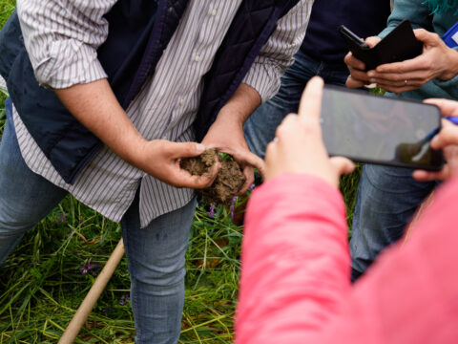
**narrower than 4.4 cm, the black smartphone at [380, 129]? Return a boolean.**
False

**What's the biggest dimension of the black smartphone at [380, 129]? (in cm) Digits only.**
15.5

**What's the depth of the soil crumb at [222, 179] in this frame? (in cm) Digits only.**
117.7

**please estimate depth for the black smartphone at [380, 129]
(in cm) Digits only.**
96.6

